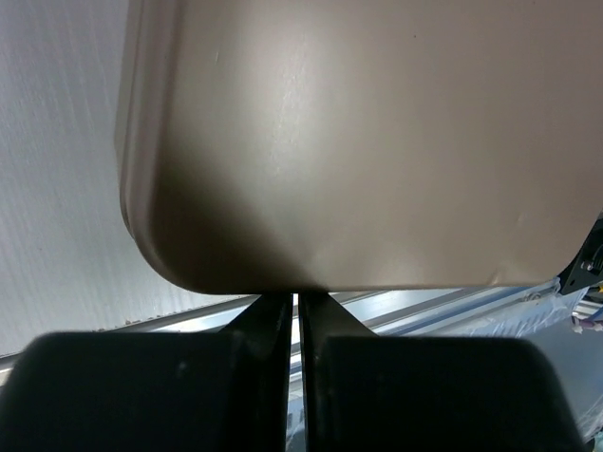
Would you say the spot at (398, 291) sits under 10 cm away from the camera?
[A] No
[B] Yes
A
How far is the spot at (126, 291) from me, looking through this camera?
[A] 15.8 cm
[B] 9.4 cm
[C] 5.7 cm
A
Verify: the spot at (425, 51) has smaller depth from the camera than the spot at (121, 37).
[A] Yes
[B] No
A
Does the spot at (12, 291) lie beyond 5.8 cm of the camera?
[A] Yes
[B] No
A
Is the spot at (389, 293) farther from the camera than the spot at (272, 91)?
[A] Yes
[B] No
A
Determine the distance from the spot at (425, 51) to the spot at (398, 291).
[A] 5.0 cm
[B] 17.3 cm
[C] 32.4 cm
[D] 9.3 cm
B
